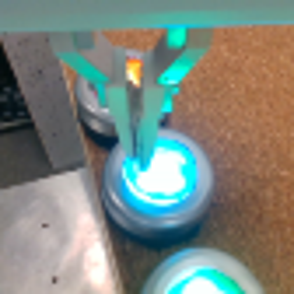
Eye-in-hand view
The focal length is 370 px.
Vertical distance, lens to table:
23.3 cm.
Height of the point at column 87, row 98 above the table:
3.6 cm.
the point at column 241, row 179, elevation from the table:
0.0 cm.
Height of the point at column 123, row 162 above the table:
4.0 cm.
